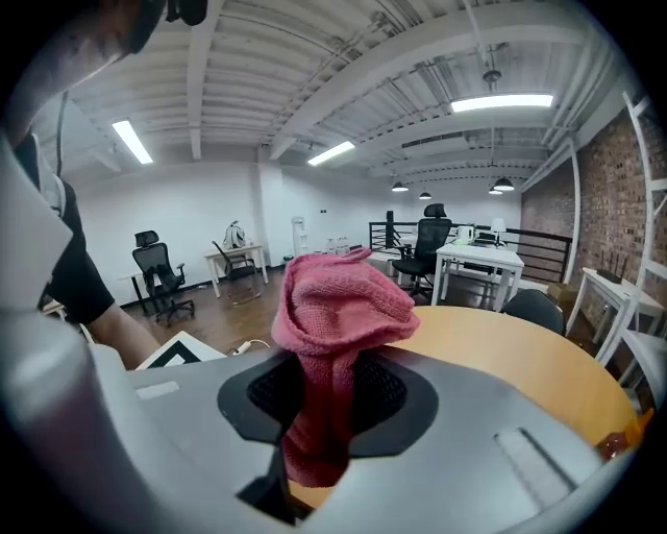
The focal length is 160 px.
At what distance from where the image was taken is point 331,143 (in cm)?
331.1

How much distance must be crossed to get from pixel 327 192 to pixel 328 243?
158.7cm

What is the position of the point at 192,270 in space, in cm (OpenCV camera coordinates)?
(-298.8, 15.9, 271.0)

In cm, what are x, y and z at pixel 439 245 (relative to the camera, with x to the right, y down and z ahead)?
(135.6, -22.3, 176.2)

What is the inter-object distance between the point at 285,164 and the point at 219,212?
1.992 meters

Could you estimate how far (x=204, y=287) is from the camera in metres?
2.875

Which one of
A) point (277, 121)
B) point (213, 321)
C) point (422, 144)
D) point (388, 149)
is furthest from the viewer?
point (388, 149)

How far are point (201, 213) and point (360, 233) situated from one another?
489.8 centimetres

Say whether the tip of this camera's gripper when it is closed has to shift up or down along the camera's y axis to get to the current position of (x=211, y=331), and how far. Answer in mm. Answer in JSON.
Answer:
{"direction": "down", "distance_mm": 792}

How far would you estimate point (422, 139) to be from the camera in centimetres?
255.1

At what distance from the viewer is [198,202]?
255.1 centimetres

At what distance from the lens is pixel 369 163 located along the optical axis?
4.713 meters

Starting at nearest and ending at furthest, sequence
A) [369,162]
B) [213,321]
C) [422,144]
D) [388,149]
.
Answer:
[213,321], [422,144], [388,149], [369,162]

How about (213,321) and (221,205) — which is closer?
(213,321)

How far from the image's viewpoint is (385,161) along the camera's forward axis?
14.758ft

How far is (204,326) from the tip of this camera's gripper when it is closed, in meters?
2.393

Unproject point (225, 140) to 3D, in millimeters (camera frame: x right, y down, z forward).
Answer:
(-2220, -2567, 2401)

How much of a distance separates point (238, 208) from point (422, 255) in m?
3.691

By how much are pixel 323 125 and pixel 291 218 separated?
233.7cm

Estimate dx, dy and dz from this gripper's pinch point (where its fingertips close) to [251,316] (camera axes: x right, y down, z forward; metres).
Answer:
(-1.070, 0.662, 1.811)

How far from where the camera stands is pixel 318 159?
2936 millimetres

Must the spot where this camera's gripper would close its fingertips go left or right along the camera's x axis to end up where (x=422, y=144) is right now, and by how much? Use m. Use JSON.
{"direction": "right", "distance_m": 1.937}

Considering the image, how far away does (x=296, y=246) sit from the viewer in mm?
4158

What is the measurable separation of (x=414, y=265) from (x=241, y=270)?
2516 mm

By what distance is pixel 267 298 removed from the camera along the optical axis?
2.373 metres

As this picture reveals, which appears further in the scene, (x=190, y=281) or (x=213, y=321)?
(x=190, y=281)

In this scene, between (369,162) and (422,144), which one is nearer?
(422,144)
